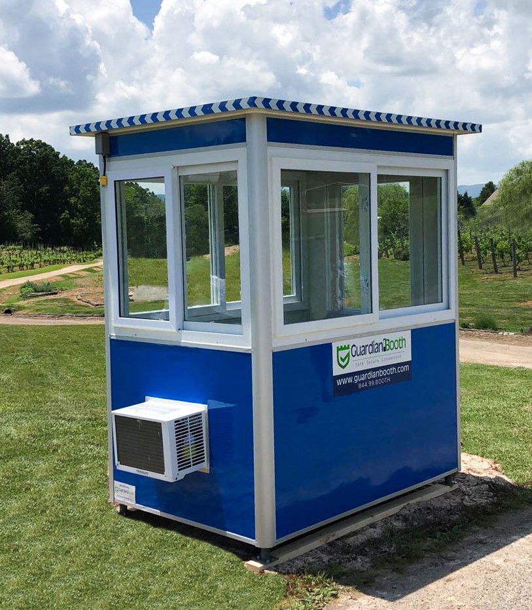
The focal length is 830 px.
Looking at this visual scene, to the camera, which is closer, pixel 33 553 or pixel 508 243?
pixel 33 553

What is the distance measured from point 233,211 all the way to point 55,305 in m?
17.4

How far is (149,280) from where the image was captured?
575cm

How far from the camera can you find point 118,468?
5.66 metres

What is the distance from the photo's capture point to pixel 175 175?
17.7 ft

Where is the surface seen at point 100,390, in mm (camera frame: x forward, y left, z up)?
(10414, 2088, -1081)

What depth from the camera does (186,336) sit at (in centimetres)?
544

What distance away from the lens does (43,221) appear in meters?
62.6

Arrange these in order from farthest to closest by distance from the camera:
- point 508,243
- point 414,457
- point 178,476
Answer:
point 508,243
point 414,457
point 178,476

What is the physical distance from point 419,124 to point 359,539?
2947mm

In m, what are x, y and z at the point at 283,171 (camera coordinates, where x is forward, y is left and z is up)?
(5.36, -0.11, 0.86)

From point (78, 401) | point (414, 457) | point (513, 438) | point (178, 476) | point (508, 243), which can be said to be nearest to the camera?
point (178, 476)

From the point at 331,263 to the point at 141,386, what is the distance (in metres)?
1.71

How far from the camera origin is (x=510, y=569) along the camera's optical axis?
5.08 m

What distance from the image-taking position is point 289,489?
207 inches

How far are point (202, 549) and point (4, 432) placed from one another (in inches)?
135

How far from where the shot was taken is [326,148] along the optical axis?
17.7 feet

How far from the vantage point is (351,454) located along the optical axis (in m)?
5.68

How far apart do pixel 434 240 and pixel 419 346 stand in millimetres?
863

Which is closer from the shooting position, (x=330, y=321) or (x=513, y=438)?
(x=330, y=321)

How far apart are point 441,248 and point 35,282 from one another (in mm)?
21732

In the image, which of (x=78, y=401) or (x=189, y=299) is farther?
(x=78, y=401)

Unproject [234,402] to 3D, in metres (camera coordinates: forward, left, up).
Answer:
(5.20, 0.20, -0.61)
